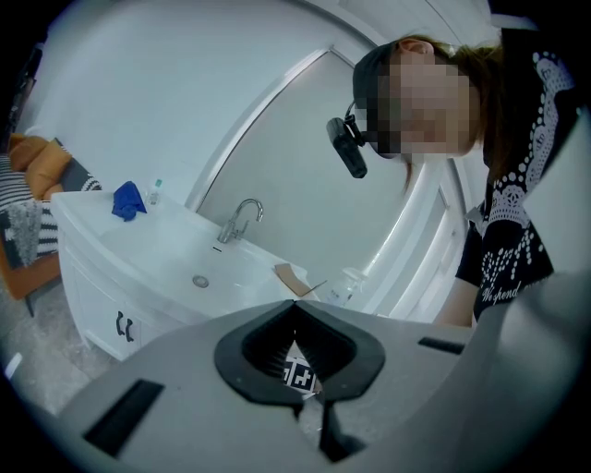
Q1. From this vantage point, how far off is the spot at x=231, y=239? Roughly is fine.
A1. ~671 mm

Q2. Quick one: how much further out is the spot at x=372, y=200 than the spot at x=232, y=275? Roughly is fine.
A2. ~516 mm

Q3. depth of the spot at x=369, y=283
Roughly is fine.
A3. ~1270 mm

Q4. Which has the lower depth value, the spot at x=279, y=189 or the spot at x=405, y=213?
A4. the spot at x=279, y=189

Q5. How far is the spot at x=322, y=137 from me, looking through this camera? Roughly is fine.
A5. ~858 mm

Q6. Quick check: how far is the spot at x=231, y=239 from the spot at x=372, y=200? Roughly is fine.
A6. ~1145 mm

